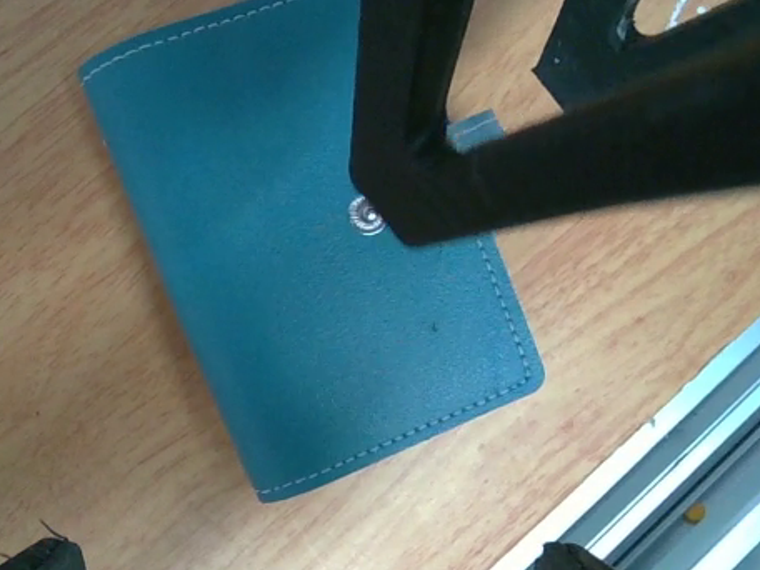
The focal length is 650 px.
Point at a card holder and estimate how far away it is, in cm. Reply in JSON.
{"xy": [279, 287], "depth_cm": 14.2}
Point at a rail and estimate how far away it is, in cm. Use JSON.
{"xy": [727, 487], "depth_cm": 19.0}
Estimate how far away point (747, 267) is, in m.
0.182
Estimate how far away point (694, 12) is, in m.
0.178
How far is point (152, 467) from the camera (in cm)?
15.9
